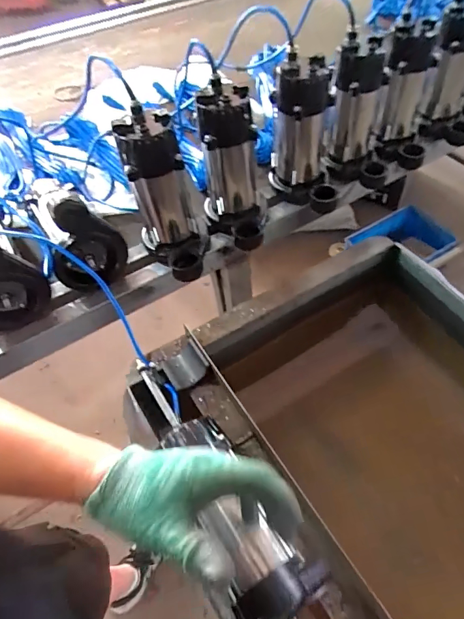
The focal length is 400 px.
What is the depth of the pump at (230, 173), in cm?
70.5
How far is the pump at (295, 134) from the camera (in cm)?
75.9
